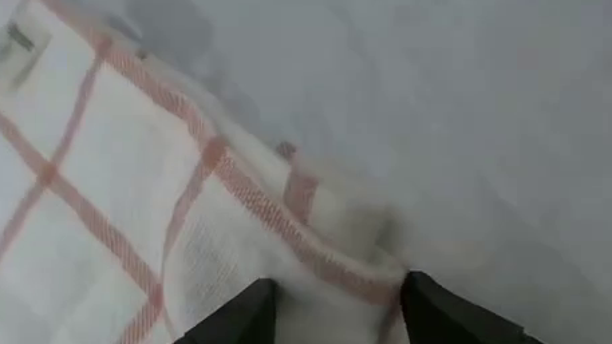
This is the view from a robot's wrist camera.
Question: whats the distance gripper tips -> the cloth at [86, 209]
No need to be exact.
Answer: About 9 centimeters from the cloth.

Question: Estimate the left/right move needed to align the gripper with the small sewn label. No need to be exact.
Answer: From here, 12 centimeters left.

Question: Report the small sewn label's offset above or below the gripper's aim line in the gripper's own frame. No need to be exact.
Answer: That's 6 centimeters up, gripper frame.

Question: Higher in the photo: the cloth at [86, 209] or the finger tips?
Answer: In the photo, the cloth at [86, 209] appears higher than the finger tips.

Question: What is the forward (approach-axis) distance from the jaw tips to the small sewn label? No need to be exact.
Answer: Roughly 7 centimeters ahead of the tips.

